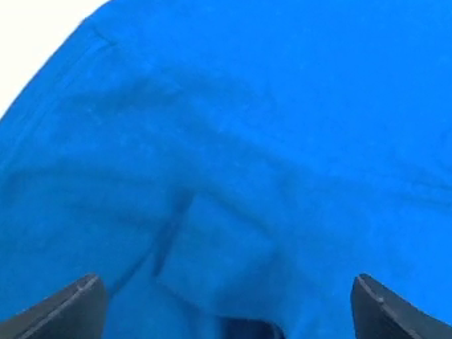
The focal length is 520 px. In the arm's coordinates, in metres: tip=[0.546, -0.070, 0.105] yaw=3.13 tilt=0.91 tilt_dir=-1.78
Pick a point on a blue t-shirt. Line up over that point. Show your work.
Blue t-shirt: pixel (313, 103)
Going straight down, the gripper lands at: (191, 268)
Offset right in the image ≈ 0.055 m
Offset up in the image ≈ 0.073 m
Image right, in the arm's axes = (cos(yaw), sin(yaw)) = (cos(3.13), sin(3.13)) = (-1.000, 0.012)
Image up, in the arm's axes = (-sin(yaw), cos(yaw)) = (-0.012, -1.000)
Move = offset right × image right + offset up × image up = 0.055 × (-1.000, 0.012) + 0.073 × (-0.012, -1.000) = (-0.056, -0.072) m
Target = tip + move = (0.546, -0.070) + (-0.056, -0.072) = (0.490, -0.142) m
Distance to move = √((-0.056)² + (-0.072)²) = 0.091 m
Lined up already (within 0.02 m)? 0.091 ≥ 0.02, so no
